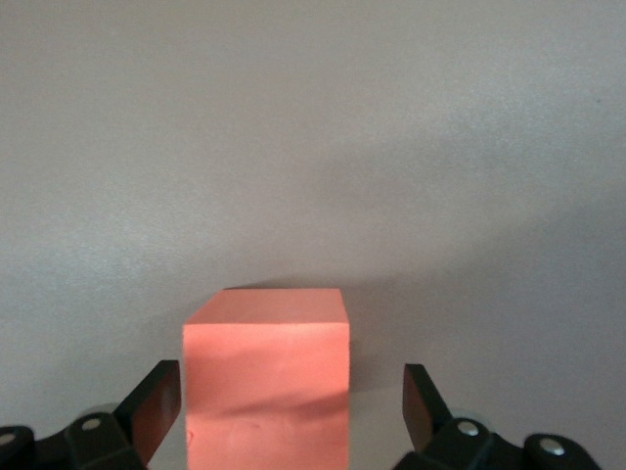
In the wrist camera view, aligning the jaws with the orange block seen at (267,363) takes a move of 0.8 centimeters to the left and 1.8 centimeters up.
